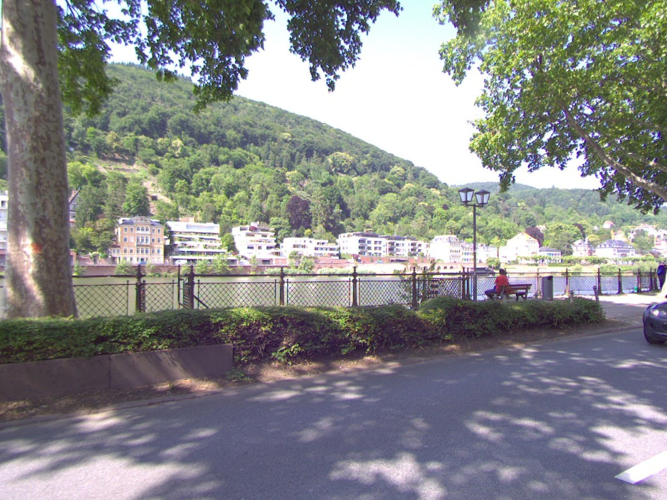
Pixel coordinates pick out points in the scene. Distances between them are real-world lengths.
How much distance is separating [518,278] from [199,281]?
15004 mm

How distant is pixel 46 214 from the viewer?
5807 millimetres

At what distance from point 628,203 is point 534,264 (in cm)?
2083

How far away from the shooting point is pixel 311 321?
6423mm

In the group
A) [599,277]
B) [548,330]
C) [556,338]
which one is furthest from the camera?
[599,277]

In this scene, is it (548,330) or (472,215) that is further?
(472,215)

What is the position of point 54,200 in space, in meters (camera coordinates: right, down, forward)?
(-3.98, -0.68, 5.90)

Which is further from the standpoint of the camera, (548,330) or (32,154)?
(548,330)

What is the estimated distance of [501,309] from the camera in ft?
28.8

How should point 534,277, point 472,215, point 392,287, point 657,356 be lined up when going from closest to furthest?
point 657,356
point 392,287
point 472,215
point 534,277

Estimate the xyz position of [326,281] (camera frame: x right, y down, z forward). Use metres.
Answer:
(-0.20, 0.84, 11.55)

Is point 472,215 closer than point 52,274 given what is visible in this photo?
No

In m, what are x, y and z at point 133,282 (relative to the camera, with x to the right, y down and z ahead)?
(-4.19, 0.65, 8.73)

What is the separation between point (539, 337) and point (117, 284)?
871cm

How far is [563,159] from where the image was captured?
2595cm

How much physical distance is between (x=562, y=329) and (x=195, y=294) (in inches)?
328

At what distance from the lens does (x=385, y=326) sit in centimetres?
702

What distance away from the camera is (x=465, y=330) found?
8.33 metres

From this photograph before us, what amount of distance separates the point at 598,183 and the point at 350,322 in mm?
31399

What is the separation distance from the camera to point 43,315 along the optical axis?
4793mm

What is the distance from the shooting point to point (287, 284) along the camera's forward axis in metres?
10.8

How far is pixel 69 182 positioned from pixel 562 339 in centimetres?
931

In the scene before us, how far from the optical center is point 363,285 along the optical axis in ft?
39.3
